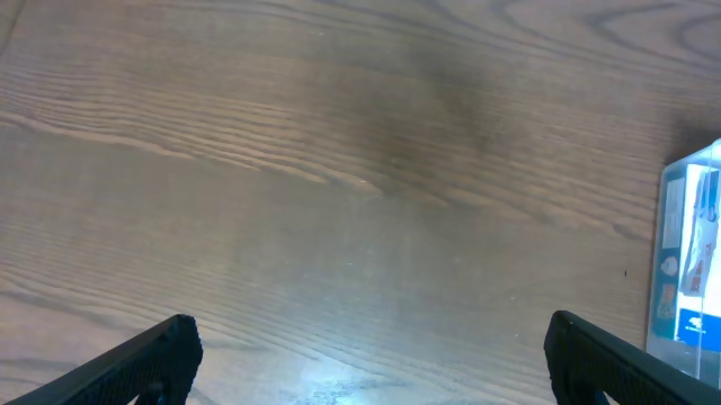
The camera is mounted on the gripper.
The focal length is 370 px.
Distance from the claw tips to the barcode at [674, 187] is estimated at 41 cm.
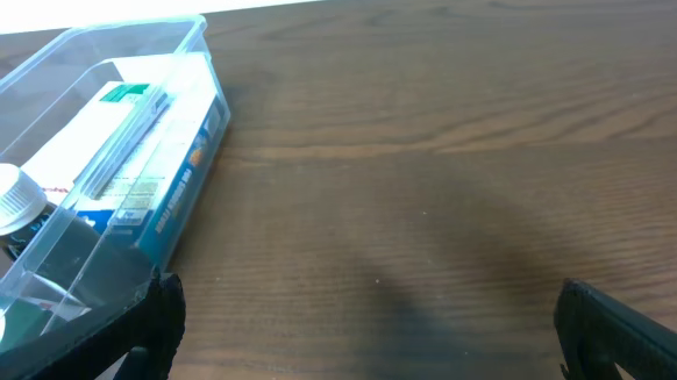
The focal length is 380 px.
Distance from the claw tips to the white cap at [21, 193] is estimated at 18 cm.
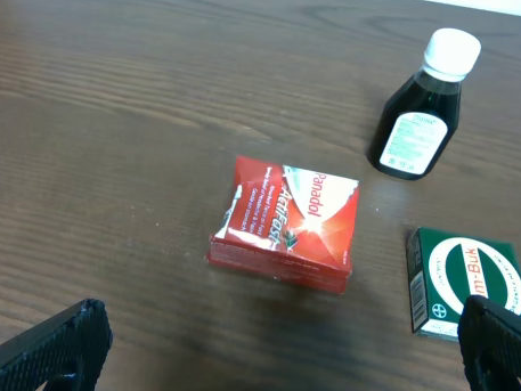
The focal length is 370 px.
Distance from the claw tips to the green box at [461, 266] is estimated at 17 cm.
